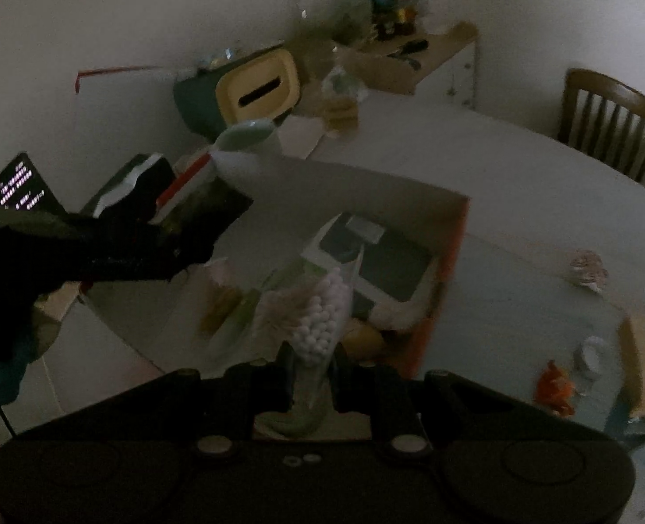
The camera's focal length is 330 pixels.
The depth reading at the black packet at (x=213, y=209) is 214 mm.
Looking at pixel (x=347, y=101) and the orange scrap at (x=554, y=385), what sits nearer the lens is the orange scrap at (x=554, y=385).
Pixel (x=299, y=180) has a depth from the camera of 314 mm.
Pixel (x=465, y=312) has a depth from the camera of 292 mm.
